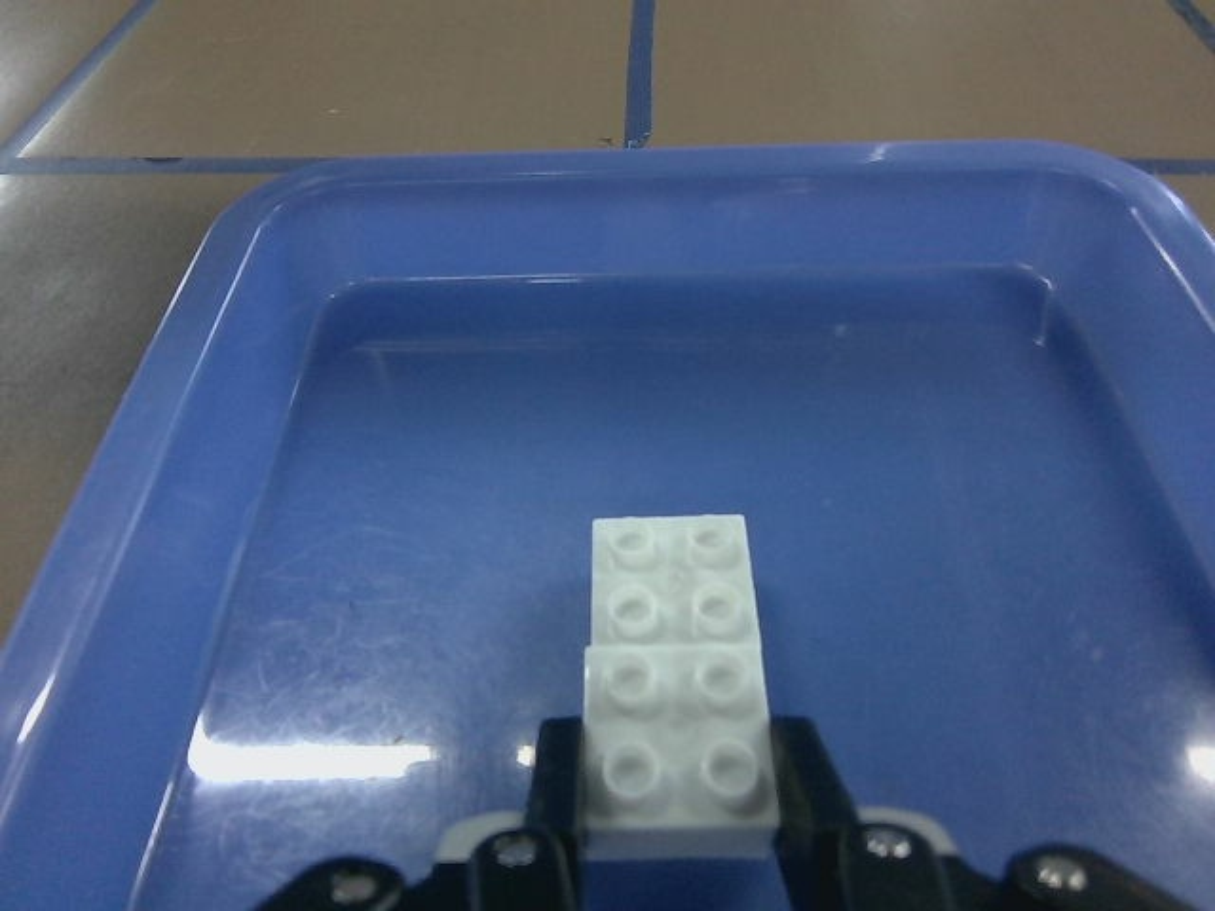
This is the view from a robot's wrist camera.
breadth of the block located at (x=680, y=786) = 3.1 cm
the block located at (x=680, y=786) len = 6.6 cm
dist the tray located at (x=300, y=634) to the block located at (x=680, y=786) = 9.5 cm
